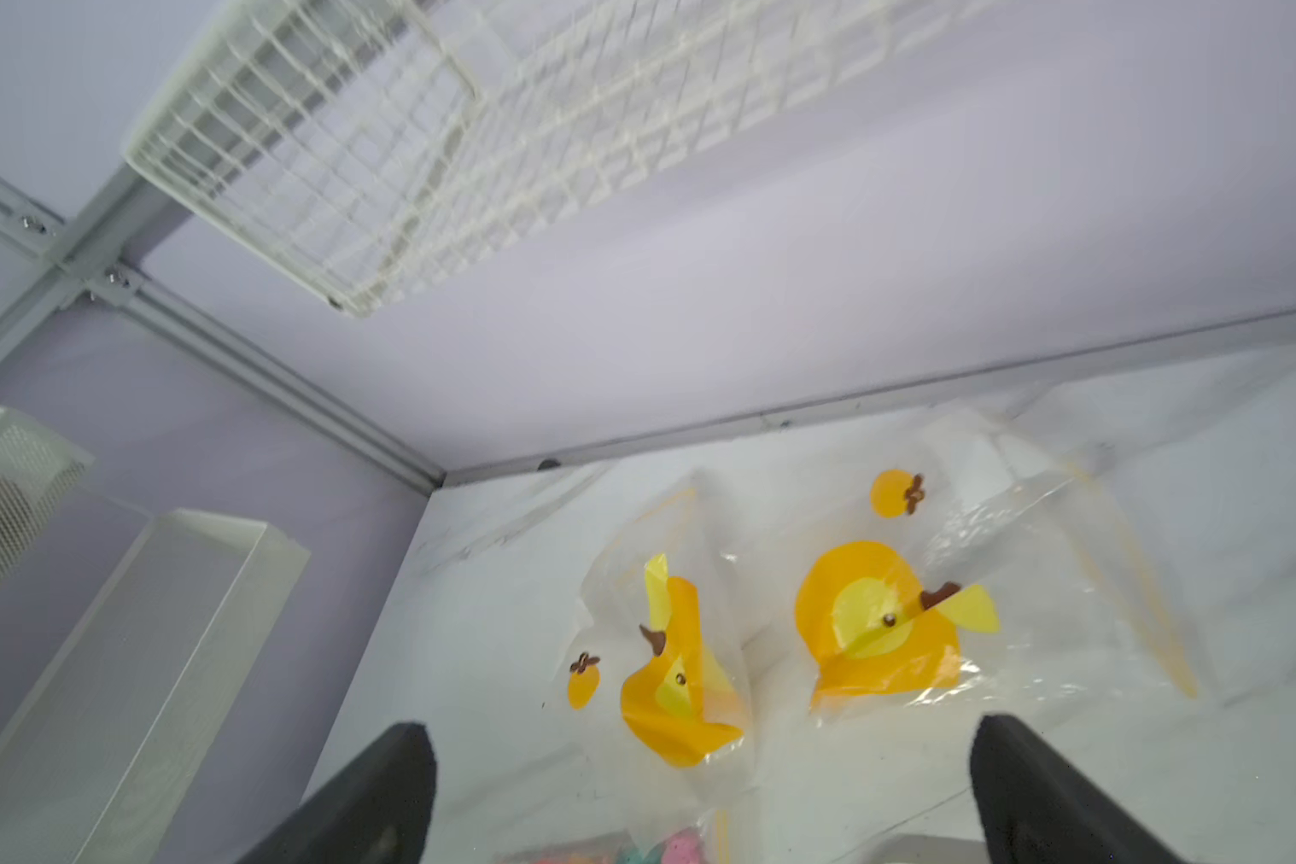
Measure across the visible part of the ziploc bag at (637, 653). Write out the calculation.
Physical span ≈ 12.2 cm
Edges: (564, 664), (737, 639)
Span in the image = √((737 - 564)² + (664 - 639)²) = 175 px
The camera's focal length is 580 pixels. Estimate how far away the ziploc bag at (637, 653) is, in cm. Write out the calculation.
Depth = focal length × physical span / span in the image = 580 × 12.2 / 175 = 40.4 cm
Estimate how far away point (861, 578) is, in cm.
33.6
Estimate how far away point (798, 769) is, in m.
0.350
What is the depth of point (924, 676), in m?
0.297
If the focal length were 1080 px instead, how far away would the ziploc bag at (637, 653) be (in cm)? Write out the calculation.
Depth = focal length × physical span / span in the image = 1080 × 12.2 / 175 = 75.3 cm
